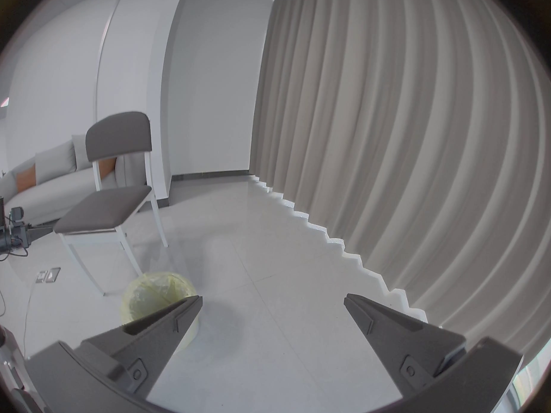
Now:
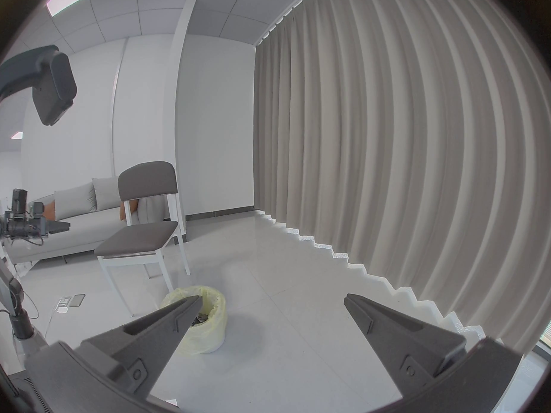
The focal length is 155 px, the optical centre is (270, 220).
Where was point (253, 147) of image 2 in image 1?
[254, 105]
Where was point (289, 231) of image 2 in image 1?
[284, 203]
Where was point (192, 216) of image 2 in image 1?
[178, 176]
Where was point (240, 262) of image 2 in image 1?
[224, 236]
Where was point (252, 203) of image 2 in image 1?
[247, 166]
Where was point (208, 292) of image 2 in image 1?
[176, 283]
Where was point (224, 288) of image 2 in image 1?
[202, 266]
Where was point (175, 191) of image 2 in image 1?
[149, 148]
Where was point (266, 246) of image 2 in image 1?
[256, 218]
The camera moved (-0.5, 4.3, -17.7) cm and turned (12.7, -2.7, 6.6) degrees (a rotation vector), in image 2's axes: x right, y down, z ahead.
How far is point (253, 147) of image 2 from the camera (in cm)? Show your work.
Same point in image 1: (254, 105)
Lens distortion: too large to triangulate
Depth ≈ 238.1 cm
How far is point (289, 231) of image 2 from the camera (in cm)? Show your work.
Same point in image 1: (284, 203)
Lens distortion: small
With the camera's turn undone = (284, 203) rotated by (-12.7, 2.7, -6.6) degrees = (291, 235)
Parallax in y = 235 - 231 = 4 px, too small to triangulate
Depth ≈ 185.4 cm
